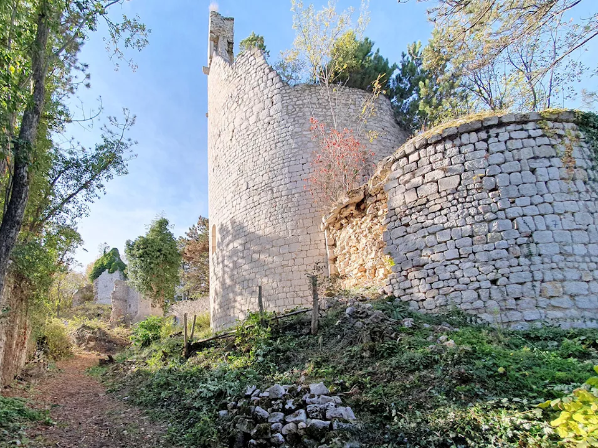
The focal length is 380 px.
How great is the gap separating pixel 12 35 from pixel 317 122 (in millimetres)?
8056

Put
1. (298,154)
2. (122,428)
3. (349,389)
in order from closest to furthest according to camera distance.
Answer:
(349,389), (122,428), (298,154)

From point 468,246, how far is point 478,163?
1.42 metres

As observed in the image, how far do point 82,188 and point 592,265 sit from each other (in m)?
9.50

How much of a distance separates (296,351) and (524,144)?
5.07 meters

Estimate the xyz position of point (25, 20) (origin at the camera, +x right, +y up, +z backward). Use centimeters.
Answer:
(-347, 260, -453)

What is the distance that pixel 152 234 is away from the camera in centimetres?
1826

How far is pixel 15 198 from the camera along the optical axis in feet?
12.9

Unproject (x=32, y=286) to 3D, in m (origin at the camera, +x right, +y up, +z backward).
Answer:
(-6.23, -1.46, -8.33)

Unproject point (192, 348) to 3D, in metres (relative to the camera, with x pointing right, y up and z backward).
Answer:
(-2.44, -2.83, -8.44)

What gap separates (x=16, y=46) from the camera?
431 cm

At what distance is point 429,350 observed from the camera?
4880mm

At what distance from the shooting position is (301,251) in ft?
33.0

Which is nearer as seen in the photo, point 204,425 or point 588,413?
point 588,413

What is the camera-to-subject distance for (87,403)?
23.1 feet

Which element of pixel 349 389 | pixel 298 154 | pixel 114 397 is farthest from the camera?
pixel 298 154

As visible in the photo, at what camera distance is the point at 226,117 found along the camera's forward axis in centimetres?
1247

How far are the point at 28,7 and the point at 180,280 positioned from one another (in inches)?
721

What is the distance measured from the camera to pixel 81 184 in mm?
8045

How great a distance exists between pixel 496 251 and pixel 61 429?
7.17 meters

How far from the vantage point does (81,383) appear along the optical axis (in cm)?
896

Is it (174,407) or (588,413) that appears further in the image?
(174,407)

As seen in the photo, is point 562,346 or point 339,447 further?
point 562,346
